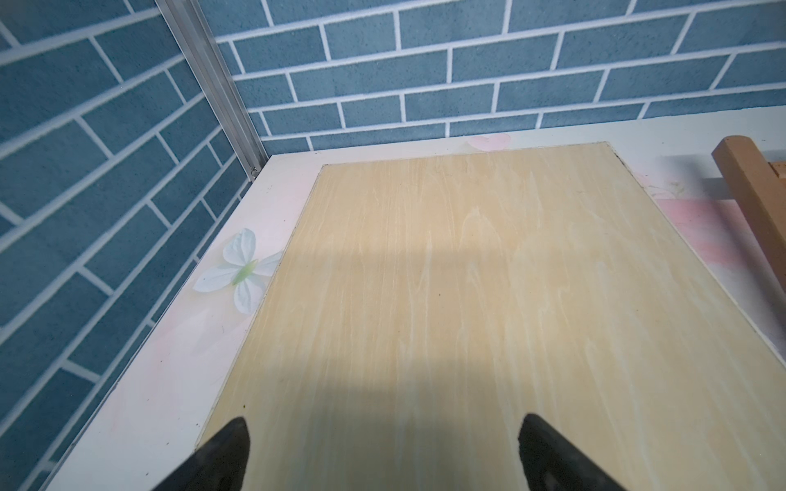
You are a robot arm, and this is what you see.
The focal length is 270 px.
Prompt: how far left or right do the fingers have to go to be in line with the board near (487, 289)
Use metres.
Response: 0.073 meters right.

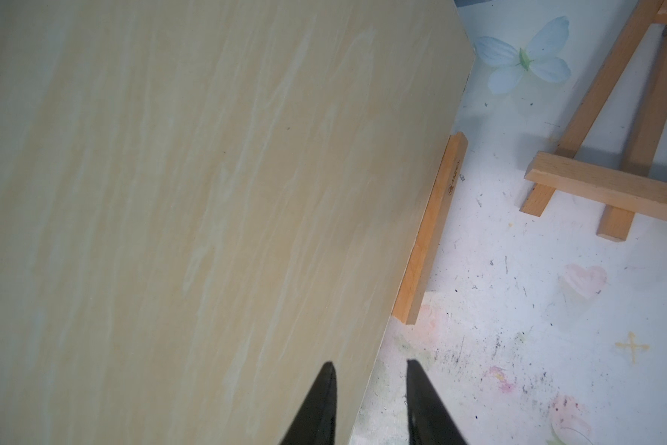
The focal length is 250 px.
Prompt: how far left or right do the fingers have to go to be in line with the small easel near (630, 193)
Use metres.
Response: 0.237 meters right.

